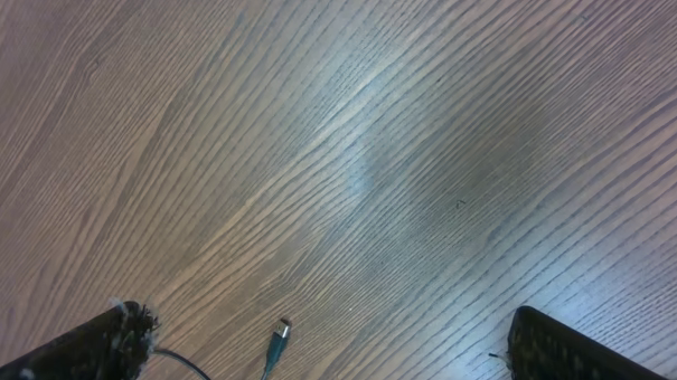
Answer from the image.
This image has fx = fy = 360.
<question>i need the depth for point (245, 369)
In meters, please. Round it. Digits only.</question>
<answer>0.38</answer>
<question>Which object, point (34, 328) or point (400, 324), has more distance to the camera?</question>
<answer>point (34, 328)</answer>
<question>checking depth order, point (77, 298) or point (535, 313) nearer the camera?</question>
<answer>point (535, 313)</answer>
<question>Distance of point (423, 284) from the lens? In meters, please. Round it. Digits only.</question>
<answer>0.33</answer>
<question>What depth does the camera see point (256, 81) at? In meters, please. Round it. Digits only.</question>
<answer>0.33</answer>
